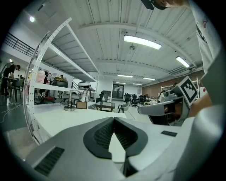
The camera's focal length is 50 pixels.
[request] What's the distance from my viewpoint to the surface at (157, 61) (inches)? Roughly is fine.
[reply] 84 in
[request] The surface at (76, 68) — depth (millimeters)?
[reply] 815 mm
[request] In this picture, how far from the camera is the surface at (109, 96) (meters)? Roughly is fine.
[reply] 4.59 m
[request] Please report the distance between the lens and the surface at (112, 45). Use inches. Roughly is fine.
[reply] 69 in
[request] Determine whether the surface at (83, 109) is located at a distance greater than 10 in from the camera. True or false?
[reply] True
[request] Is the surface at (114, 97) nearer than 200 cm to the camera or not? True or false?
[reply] False
